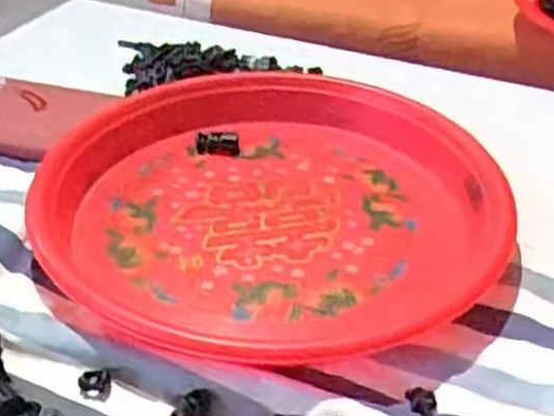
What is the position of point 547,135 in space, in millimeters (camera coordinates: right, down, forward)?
(213, -58, 650)

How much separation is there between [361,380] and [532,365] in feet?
0.257

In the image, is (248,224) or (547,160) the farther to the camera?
(547,160)

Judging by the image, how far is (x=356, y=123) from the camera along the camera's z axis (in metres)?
0.540

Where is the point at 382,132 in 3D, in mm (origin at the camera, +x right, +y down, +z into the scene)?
(69, -50, 532)

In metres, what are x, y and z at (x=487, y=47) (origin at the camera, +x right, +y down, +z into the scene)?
(0.196, -0.150, 0.763)

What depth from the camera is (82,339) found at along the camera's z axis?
37.3 centimetres

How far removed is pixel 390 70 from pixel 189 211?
26.6 cm

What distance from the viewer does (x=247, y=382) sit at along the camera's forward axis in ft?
1.171

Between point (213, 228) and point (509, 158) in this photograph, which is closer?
point (213, 228)

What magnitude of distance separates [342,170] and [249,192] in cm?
6.2

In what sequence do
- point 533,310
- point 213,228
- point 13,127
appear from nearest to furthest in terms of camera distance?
1. point 533,310
2. point 213,228
3. point 13,127

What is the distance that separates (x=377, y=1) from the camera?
2.722 ft

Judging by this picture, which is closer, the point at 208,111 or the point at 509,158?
the point at 208,111

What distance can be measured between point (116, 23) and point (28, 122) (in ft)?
0.616

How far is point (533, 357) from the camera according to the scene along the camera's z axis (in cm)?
38.1

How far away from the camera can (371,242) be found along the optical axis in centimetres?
44.9

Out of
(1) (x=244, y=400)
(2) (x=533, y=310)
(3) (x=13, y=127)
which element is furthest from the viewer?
(3) (x=13, y=127)

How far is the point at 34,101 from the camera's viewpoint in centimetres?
55.7

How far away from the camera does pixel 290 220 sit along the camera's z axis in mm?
459

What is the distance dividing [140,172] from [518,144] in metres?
0.326

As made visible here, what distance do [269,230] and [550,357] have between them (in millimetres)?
157

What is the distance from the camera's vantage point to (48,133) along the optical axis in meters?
0.530
